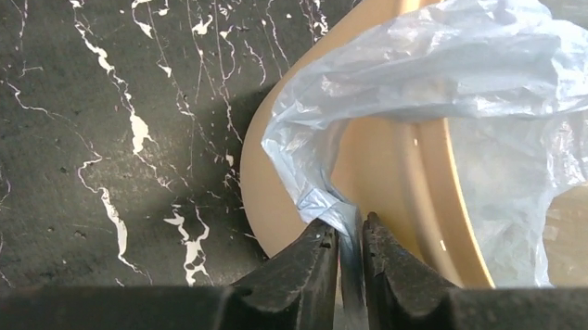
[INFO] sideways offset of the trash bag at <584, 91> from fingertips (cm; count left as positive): -8.9
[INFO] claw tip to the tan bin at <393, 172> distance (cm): 2.6
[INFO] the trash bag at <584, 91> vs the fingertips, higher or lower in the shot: higher
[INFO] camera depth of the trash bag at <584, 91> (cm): 15.0
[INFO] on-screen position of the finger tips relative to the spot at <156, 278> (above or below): above
